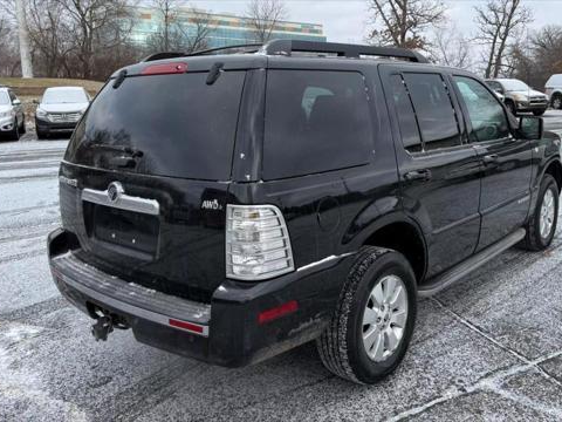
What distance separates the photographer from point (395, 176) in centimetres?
309

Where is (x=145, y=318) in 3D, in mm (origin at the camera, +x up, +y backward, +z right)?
(-517, -2651, -651)

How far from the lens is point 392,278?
3.08 m

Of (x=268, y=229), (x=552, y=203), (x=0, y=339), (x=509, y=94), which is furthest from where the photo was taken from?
(x=509, y=94)

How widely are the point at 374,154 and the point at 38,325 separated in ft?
8.78

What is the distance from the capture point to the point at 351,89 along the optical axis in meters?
3.05

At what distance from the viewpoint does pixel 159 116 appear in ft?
9.27

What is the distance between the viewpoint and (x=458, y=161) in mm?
3690

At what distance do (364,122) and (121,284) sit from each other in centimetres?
159

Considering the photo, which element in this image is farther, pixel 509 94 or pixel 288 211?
pixel 509 94

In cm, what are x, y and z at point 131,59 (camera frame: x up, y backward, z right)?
(1521, -5515, -1495)

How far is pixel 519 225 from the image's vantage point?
480cm

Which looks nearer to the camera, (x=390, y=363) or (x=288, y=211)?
(x=288, y=211)

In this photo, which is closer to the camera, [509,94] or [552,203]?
[552,203]

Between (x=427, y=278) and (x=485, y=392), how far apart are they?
86cm

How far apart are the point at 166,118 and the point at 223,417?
1.57 meters

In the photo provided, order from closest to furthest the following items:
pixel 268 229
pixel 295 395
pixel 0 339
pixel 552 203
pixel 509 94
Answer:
pixel 268 229, pixel 295 395, pixel 0 339, pixel 552 203, pixel 509 94

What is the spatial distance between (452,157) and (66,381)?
2.79 metres

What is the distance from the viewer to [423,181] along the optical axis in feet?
10.9

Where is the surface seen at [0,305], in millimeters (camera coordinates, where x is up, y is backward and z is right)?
(-727, -4282, -2162)

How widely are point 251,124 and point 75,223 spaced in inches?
57.3

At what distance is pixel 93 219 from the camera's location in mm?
3129

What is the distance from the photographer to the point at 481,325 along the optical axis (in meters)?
3.78
